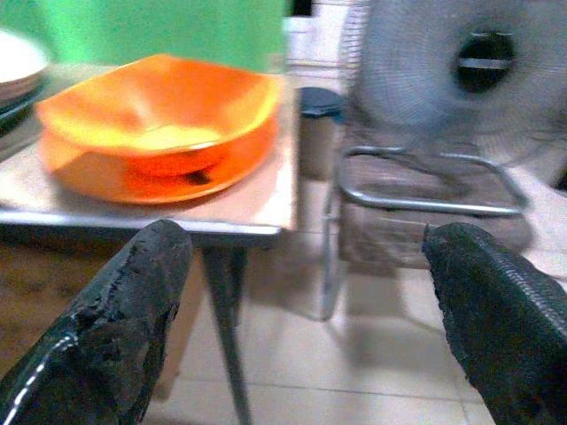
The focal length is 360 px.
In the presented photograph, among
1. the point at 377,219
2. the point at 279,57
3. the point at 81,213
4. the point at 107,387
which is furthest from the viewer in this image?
the point at 377,219

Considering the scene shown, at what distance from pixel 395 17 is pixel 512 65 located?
20.5 centimetres

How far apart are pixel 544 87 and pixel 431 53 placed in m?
0.188

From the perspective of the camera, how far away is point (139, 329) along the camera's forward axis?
0.224ft

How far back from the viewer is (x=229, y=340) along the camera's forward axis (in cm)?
49.3

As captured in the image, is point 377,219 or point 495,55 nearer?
point 495,55

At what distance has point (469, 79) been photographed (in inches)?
23.58

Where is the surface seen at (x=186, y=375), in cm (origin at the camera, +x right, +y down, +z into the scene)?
(-22.9, 39.7, 85.8)

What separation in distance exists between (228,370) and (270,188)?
365mm

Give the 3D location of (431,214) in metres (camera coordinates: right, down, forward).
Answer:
(0.299, 0.011, 0.723)

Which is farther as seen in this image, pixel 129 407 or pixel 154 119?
pixel 154 119

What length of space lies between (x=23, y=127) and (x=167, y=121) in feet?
0.517

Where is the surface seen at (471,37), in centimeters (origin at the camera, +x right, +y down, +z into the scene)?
(30.2, -27.4, 57.4)

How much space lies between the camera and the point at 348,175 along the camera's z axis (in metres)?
0.813

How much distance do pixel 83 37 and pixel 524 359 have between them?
26.77 inches

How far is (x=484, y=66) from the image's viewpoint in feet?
1.903

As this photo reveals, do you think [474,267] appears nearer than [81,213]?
Yes

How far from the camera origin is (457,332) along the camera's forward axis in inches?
3.28

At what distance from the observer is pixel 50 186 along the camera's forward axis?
0.317 metres

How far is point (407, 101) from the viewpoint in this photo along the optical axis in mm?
693

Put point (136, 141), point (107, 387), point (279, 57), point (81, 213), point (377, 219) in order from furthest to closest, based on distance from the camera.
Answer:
point (377, 219) → point (279, 57) → point (136, 141) → point (81, 213) → point (107, 387)

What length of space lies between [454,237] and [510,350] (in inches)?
1.11

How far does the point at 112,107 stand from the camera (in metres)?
0.364
